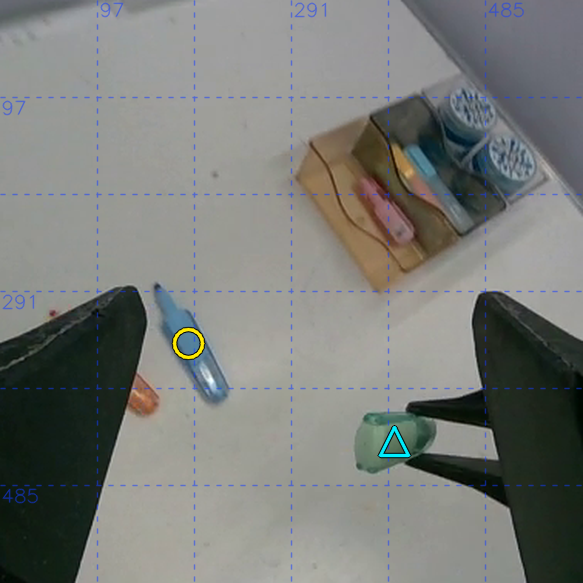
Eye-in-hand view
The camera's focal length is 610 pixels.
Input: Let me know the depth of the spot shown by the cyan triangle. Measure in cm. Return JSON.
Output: {"answer_cm": 28.1}
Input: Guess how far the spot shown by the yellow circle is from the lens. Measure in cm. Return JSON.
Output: {"answer_cm": 51.7}
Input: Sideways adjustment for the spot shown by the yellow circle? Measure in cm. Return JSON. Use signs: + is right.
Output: {"right_cm": -11.5}
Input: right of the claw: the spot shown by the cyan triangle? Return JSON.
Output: {"answer": true}
